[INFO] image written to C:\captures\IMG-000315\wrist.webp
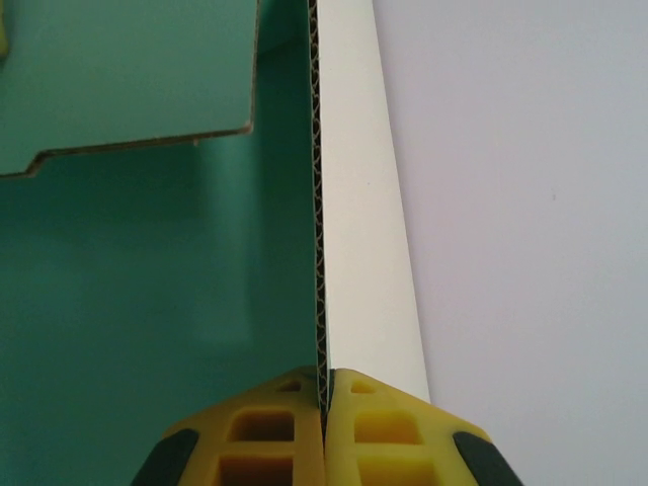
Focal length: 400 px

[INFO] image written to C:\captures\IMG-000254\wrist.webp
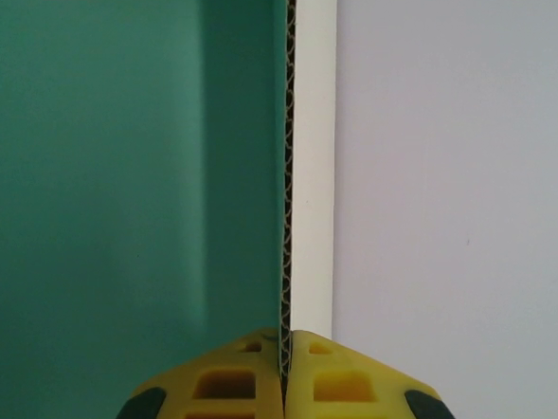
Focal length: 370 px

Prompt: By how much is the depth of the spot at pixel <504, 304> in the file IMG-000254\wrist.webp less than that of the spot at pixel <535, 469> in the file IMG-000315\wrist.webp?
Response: 4.7 inches

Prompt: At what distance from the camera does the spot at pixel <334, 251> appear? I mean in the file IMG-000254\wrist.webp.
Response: 20.9 inches

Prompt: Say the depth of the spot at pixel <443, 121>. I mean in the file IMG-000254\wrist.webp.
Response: 17.4 inches

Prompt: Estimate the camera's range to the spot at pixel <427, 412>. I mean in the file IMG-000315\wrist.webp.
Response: 2.7 inches

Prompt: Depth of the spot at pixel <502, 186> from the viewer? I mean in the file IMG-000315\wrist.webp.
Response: 17.9 inches

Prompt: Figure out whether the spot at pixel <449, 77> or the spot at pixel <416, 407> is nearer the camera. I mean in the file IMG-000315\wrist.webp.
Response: the spot at pixel <416, 407>

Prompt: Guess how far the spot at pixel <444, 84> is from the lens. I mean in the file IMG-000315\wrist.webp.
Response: 17.8 inches

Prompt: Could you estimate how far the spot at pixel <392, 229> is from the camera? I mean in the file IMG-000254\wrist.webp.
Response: 19.2 inches

